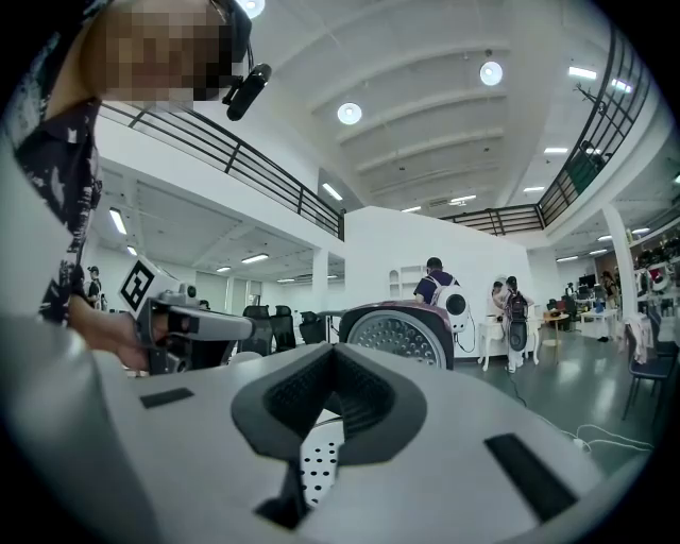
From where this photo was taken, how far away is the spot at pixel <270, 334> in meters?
1.81
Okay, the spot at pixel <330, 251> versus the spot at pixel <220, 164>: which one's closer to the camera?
spot at pixel <220, 164>
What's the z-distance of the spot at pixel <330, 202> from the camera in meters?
6.15
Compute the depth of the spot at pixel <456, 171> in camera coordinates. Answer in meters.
4.70
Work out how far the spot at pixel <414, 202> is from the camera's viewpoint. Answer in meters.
6.79
